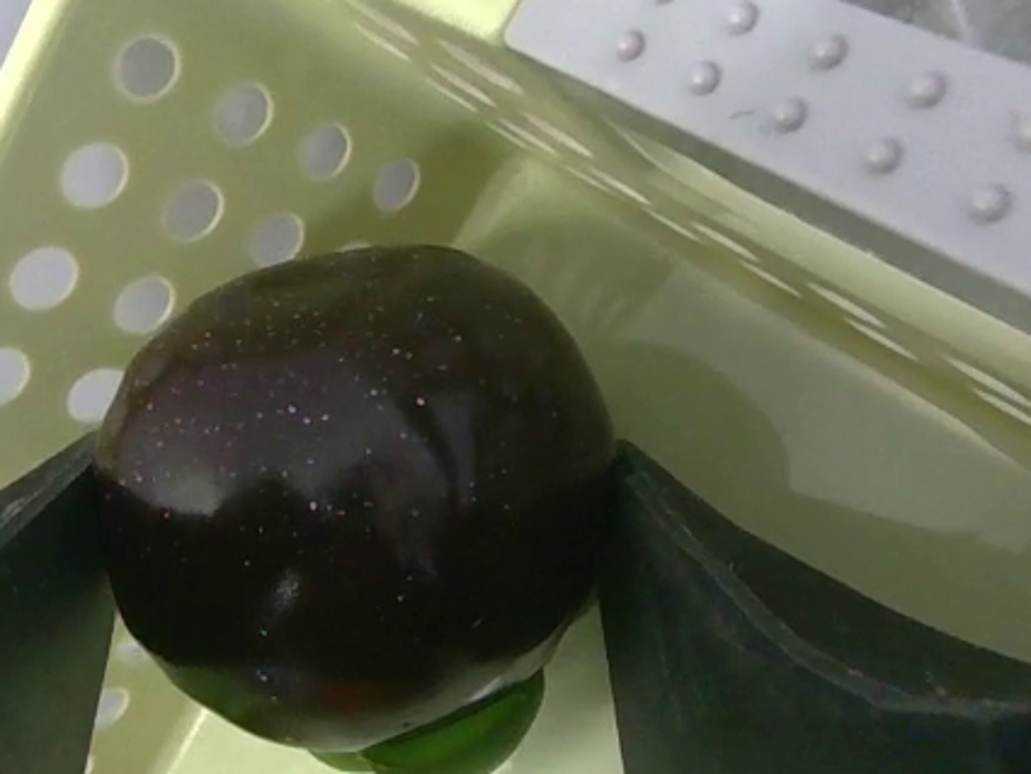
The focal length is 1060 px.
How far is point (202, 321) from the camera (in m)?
0.122
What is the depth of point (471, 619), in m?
0.112
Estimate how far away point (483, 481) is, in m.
0.112
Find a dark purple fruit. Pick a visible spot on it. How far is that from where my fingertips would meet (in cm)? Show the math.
Where the fingertips would meet: pixel (361, 460), depth ≈ 14.9 cm
Dark purple fruit: pixel (357, 428), depth ≈ 11.1 cm
Ahead = object depth − fingertip depth = 11.1 − 14.9 = -3.8 cm
Right of the fingertips ≈ 0.1 cm
Down from the fingertips ≈ -0.8 cm
Straight-line distance = √(ahead² + right² + down²) = √((-3.8)² + 0.1² + (-0.8)²) = 3.9 cm
